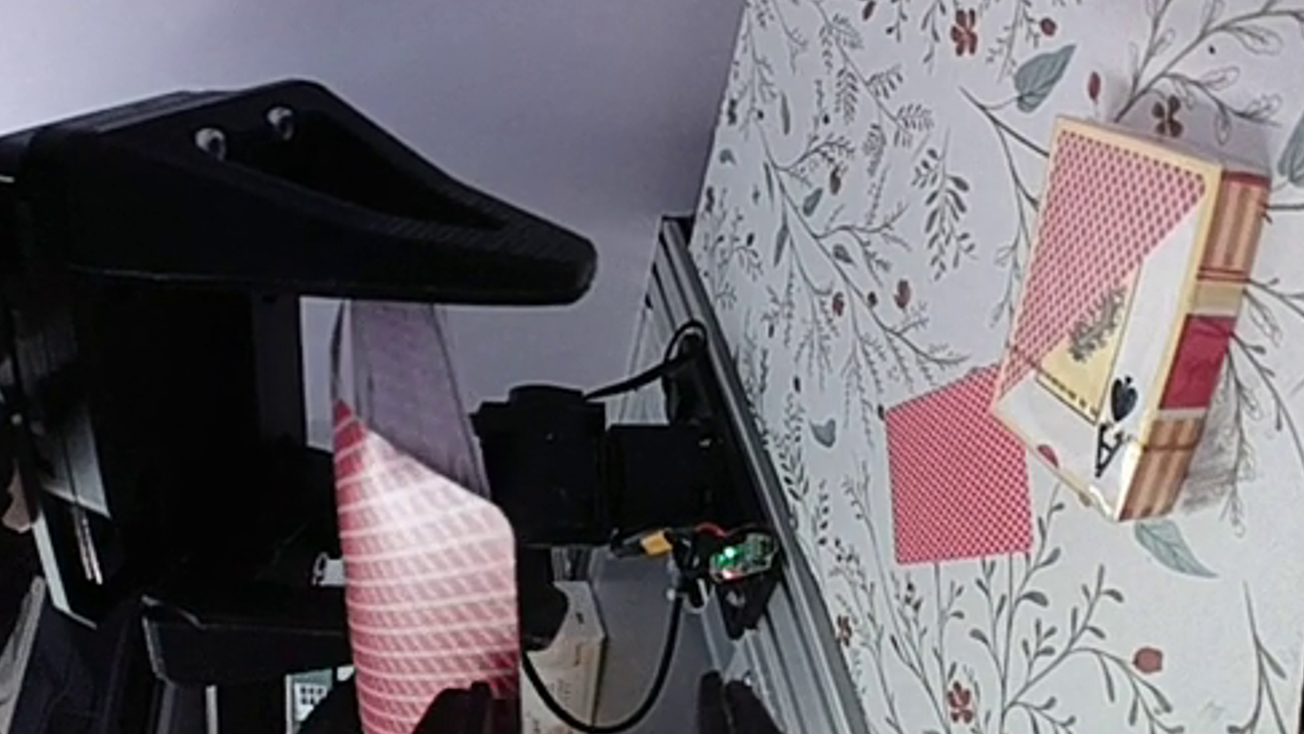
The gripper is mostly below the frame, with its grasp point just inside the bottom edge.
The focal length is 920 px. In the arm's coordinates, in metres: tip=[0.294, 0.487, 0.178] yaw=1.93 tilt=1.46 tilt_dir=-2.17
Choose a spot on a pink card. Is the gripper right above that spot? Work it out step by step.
Pink card: at (959, 467)
Where the gripper would land: (592, 722)
Offset right in the image ~ -0.161 m (as if seen from straight overhead; perspective puts the point's pixel right of the landing spot)
Offset up in the image ~ 0.077 m
Image right, in the arm's axes = (cos(yaw), sin(yaw)) = (cos(1.93), sin(1.93)) = (-0.352, 0.936)
Image up, in the arm's axes = (-sin(yaw), cos(yaw)) = (-0.936, -0.352)
Move = offset right * image right + offset up * image up = -0.161 * (-0.352, 0.936) + 0.077 * (-0.936, -0.352) = (-0.015, -0.178) m
Goal = tip + move = (0.294, 0.487) + (-0.015, -0.178) = (0.279, 0.309) m
Distance to move = sqrt((-0.015)**2 + (-0.178)**2) = 0.179 m
Lined up (within 0.02 m)? 0.179 >= 0.02, so no
